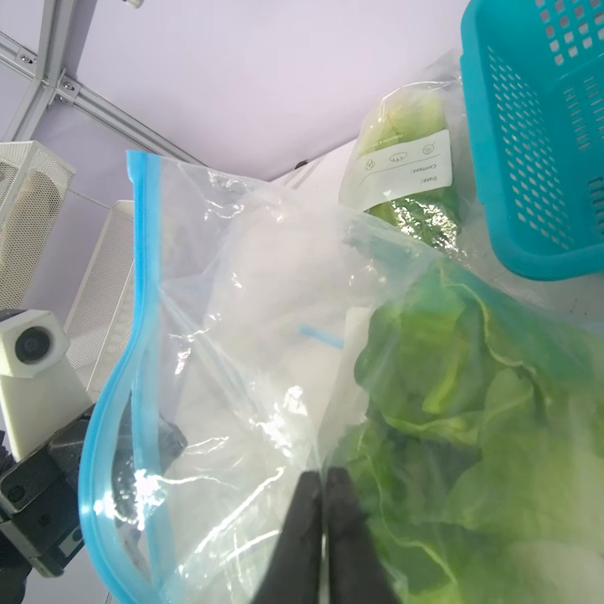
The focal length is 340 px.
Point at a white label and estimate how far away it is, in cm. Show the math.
Position in the image: (408, 168)
Edges: (351, 185), (451, 156)
Apparent span = √((451 − 351)² + (185 − 156)²) = 104 px
Real span ≈ 9.0 cm
Distance = focal length × real span ÷ apparent span = 340 × 9.0 ÷ 104 = 29.4 cm
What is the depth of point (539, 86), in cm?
32.1
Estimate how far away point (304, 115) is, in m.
0.569
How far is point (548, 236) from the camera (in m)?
0.235
